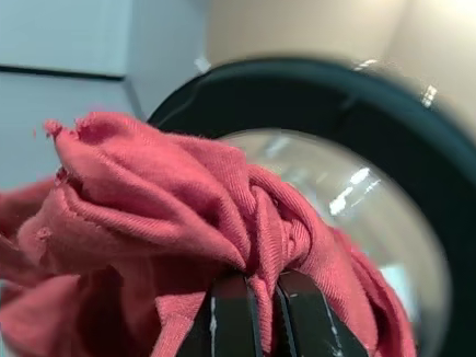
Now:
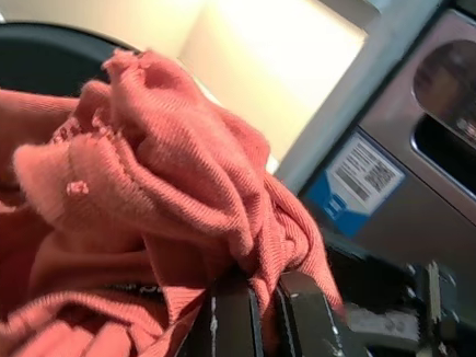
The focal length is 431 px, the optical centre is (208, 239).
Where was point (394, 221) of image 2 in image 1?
out of view
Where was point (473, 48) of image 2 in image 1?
out of view
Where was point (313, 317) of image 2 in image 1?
on the gripper
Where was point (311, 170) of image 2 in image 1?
out of view
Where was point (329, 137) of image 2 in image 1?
out of view
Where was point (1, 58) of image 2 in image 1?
[225, 97]
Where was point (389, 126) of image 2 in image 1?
out of view
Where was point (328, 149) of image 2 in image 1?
out of view
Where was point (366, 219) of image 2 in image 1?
out of view
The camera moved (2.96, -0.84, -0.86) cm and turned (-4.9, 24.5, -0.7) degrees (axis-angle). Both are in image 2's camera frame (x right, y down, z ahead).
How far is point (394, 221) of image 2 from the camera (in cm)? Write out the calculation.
Same point in image 1: out of view, so can't triangulate
Estimated depth ≈ 35.7 cm
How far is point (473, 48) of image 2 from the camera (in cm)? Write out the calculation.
Same point in image 1: out of view, so can't triangulate
Estimated depth ≈ 31.0 cm
